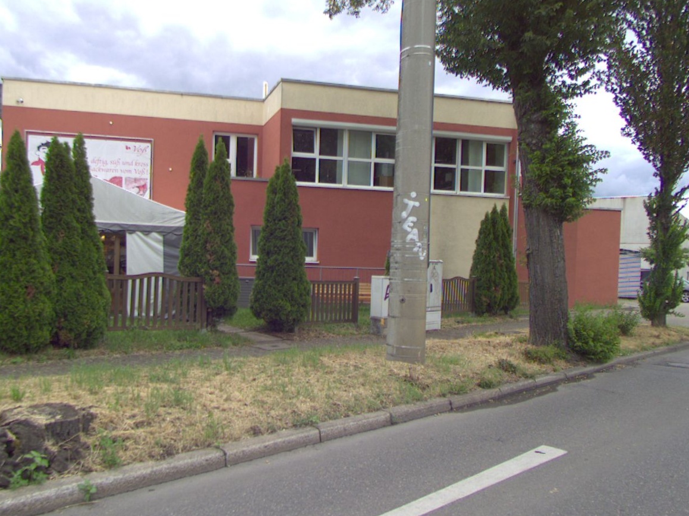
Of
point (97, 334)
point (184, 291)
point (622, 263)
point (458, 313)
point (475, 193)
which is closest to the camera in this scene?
point (97, 334)

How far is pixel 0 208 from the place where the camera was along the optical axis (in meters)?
7.79

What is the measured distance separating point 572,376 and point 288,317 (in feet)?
16.0

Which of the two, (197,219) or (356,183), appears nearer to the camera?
(197,219)

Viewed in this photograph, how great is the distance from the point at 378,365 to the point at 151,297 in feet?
19.5

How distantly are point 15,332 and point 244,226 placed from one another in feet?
36.2

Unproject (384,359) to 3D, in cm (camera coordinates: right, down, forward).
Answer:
(52, 132, 813)

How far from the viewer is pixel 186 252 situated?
10497 mm

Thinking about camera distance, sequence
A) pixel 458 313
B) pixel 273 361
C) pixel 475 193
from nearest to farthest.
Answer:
pixel 273 361
pixel 458 313
pixel 475 193

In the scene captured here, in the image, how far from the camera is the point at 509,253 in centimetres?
1825

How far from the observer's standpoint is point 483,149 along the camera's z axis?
71.0ft

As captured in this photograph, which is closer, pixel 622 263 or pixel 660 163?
pixel 660 163

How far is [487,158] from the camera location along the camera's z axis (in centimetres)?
2138

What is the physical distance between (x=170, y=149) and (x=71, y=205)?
11828 millimetres

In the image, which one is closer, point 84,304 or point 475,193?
point 84,304

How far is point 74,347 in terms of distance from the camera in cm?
834

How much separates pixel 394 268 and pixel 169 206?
5836 millimetres

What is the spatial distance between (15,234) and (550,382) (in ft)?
26.0

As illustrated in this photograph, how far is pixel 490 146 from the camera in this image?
72.5 ft

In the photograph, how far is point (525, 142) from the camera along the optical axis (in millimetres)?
10762

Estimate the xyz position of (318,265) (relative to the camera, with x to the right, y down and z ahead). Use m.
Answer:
(-0.81, 0.22, 17.91)

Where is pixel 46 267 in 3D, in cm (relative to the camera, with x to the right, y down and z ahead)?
(-426, 13, 794)

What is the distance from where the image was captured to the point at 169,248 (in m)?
12.0
